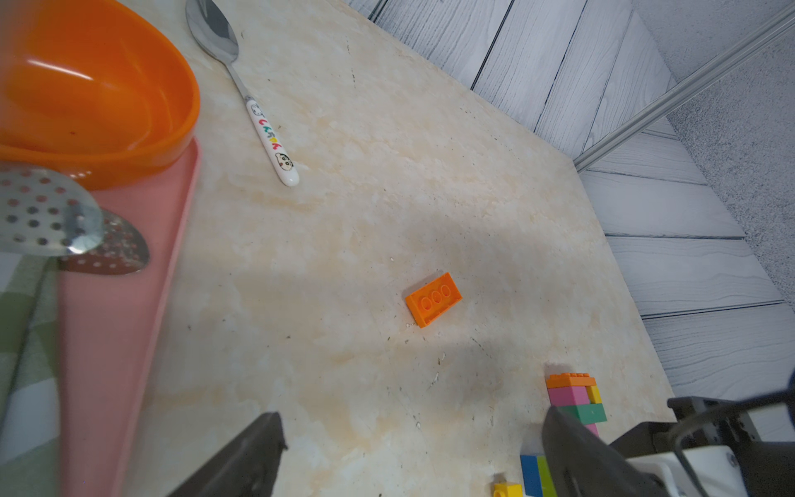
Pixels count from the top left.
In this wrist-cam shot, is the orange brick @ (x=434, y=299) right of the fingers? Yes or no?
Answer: yes
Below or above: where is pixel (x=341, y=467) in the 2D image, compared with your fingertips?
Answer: below
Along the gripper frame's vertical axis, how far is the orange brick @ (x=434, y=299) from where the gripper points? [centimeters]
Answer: 7.0 cm down
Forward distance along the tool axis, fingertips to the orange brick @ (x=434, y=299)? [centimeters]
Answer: ~17.4 cm
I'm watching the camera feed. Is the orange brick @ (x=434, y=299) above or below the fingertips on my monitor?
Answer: above
